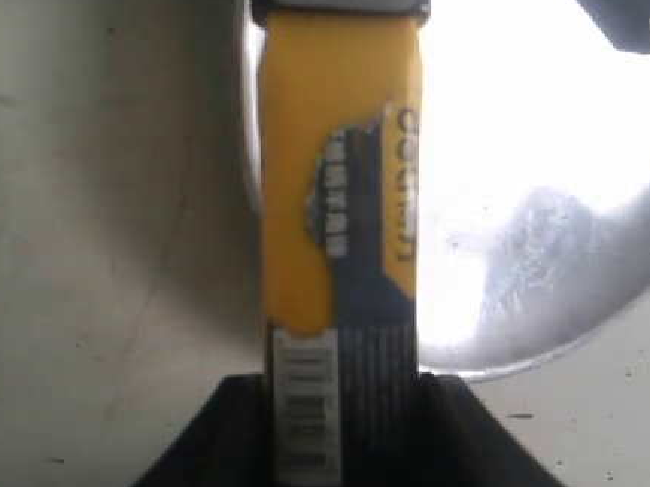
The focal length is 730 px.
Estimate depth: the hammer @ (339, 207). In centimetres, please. 9
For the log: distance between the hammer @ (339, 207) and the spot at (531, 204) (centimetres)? 13
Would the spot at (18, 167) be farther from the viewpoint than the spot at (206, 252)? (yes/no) No.
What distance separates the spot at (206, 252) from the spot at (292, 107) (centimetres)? 8
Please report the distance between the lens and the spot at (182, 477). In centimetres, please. 9
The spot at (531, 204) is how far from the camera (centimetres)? 21
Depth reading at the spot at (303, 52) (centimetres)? 9
